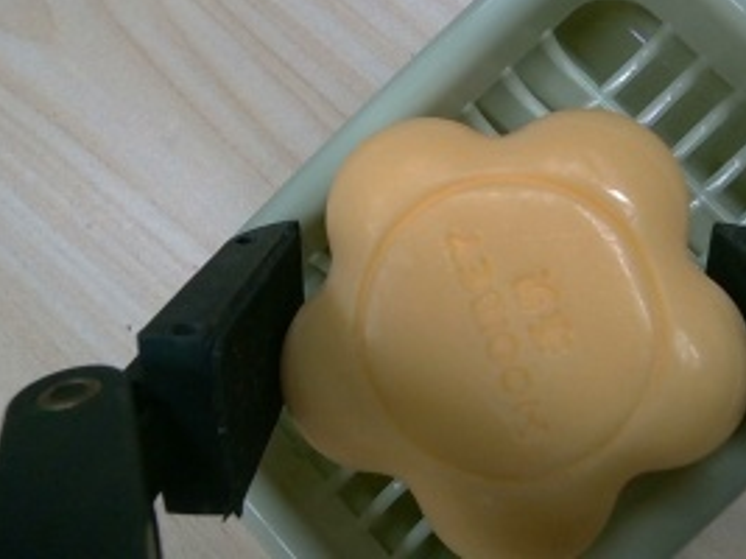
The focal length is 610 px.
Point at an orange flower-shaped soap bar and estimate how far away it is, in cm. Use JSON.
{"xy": [521, 361], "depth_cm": 7.0}
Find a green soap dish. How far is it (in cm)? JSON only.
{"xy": [624, 23], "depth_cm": 11.9}
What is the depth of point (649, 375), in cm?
6.9
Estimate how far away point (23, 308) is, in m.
0.144
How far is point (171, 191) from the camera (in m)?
0.142
